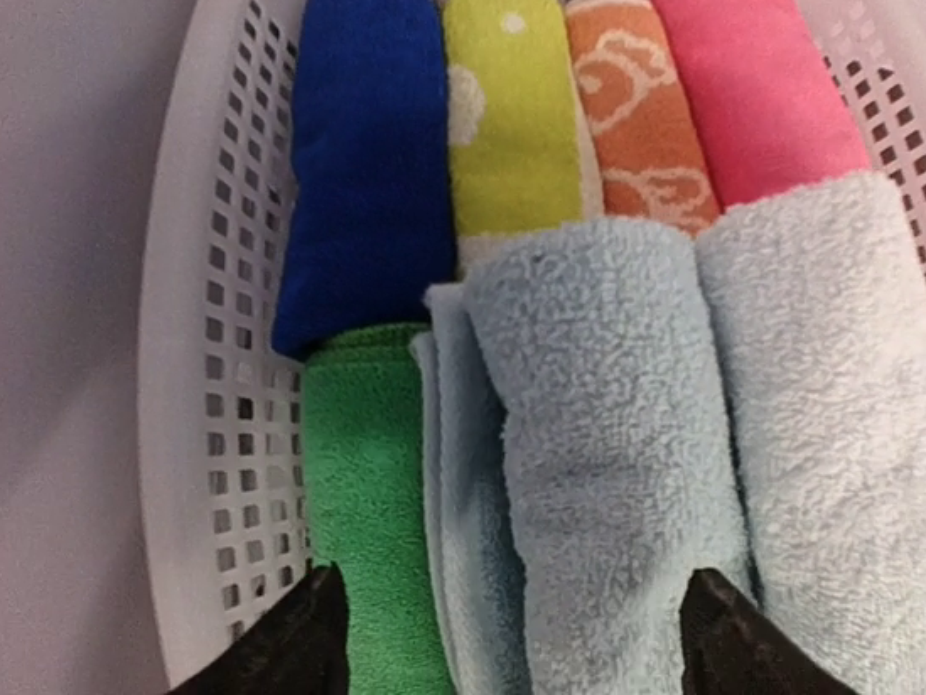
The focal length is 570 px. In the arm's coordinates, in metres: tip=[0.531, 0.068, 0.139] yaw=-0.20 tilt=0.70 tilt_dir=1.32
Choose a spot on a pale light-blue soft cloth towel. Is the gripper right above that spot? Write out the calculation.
Pale light-blue soft cloth towel: pixel (478, 576)
Going straight down, the gripper lands at: (508, 571)
Error right in the image ≈ -0.007 m
Error up in the image ≈ 0.000 m
Image right, in the arm's axes = (cos(yaw), sin(yaw)) = (cos(-0.20), sin(-0.20)) = (0.980, -0.199)
Image up, in the arm's axes = (-sin(yaw), cos(yaw)) = (0.199, 0.980)
Move = error right × image right + error up × image up = -0.007 × (0.980, -0.199) + 0.000 × (0.199, 0.980) = (-0.007, 0.001) m
Target = tip + move = (0.531, 0.068) + (-0.007, 0.001) = (0.524, 0.069) m
Length of the move = √((-0.007)² + 0.001²) = 0.007 m
Lined up (within 0.02 m)? 0.007 < 0.02, so yes
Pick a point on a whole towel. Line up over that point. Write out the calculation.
Whole towel: pixel (371, 238)
Going straight down, the gripper lands at: (508, 571)
Error right in the image ≈ -0.039 m
Error up in the image ≈ 0.088 m
Image right, in the arm's axes = (cos(yaw), sin(yaw)) = (cos(-0.20), sin(-0.20)) = (0.980, -0.199)
Image up, in the arm's axes = (-sin(yaw), cos(yaw)) = (0.199, 0.980)
Move = error right × image right + error up × image up = -0.039 × (0.980, -0.199) + 0.088 × (0.199, 0.980) = (-0.021, 0.094) m
Target = tip + move = (0.531, 0.068) + (-0.021, 0.094) = (0.510, 0.162) m
Length of the move = √((-0.021)² + 0.094²) = 0.096 m
Lined up before moving (within 0.02 m)? 0.096 ≥ 0.02, so no
